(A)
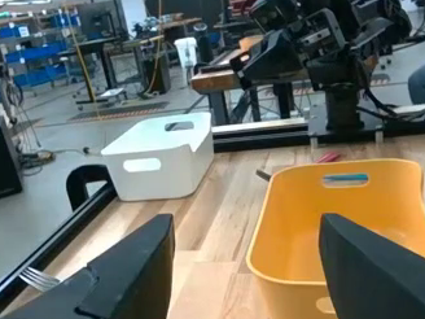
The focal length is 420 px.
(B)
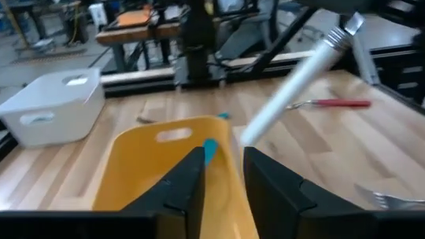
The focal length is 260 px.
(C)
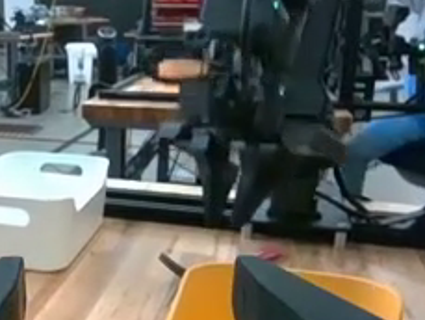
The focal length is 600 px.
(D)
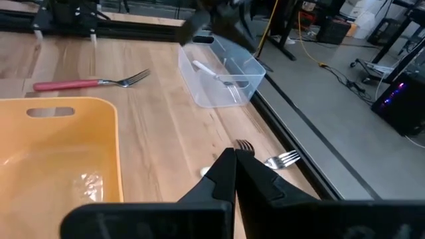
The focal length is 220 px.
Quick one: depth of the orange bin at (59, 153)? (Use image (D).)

The orange bin at (59, 153) sits about 28.4 cm away.

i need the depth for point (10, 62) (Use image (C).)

Roughly 534.7 cm from the viewpoint.

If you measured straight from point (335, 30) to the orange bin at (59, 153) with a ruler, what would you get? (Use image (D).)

Just about 484.2 cm.

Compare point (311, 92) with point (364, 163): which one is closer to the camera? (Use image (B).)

Looks like point (364, 163).

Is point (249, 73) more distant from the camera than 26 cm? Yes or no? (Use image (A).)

yes

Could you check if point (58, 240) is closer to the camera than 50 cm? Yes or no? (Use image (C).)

no

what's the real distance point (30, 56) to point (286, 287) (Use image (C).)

Best guess: 564.7 cm.

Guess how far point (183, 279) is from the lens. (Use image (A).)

Roughly 43.3 cm from the viewpoint.

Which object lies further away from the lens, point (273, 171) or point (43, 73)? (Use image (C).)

Point (43, 73) is deeper.

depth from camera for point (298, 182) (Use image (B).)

Depth: 7.3 cm.

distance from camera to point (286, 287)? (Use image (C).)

9.4 cm.

